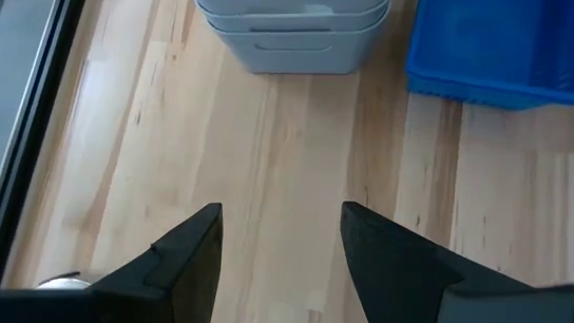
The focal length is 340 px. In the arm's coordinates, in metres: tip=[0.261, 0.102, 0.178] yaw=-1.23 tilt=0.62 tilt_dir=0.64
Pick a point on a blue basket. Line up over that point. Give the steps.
Blue basket: at (499, 50)
Spot straight below the gripper: (314, 234)
Offset right in the picture ~ 0.164 m
Offset up in the picture ~ 0.152 m
Picture right, in the arm's axes = (cos(yaw), sin(yaw)) = (cos(-1.23), sin(-1.23)) = (0.334, -0.942)
Picture up, in the arm's axes = (-sin(yaw), cos(yaw)) = (0.942, 0.334)
Move = offset right * picture right + offset up * picture up = 0.164 * (0.334, -0.942) + 0.152 * (0.942, 0.334) = (0.198, -0.104) m
New position = tip + move = (0.261, 0.102) + (0.198, -0.104) = (0.459, -0.002) m
Length of the move = sqrt(0.198**2 + (-0.104)**2) = 0.224 m
Already lined up (within 0.02 m)? 0.224 >= 0.02, so no
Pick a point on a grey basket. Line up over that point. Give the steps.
Grey basket: at (271, 52)
Spot straight below the gripper: (314, 234)
Offset right in the picture ~ -0.025 m
Offset up in the picture ~ 0.145 m
Picture right, in the arm's axes = (cos(yaw), sin(yaw)) = (cos(-1.23), sin(-1.23)) = (0.334, -0.942)
Picture up, in the arm's axes = (-sin(yaw), cos(yaw)) = (0.942, 0.334)
Move = offset right * picture right + offset up * picture up = -0.025 * (0.334, -0.942) + 0.145 * (0.942, 0.334) = (0.128, 0.072) m
New position = tip + move = (0.261, 0.102) + (0.128, 0.072) = (0.389, 0.174) m
Length of the move = sqrt(0.128**2 + 0.072**2) = 0.147 m
Already lined up (within 0.02 m)? 0.147 >= 0.02, so no
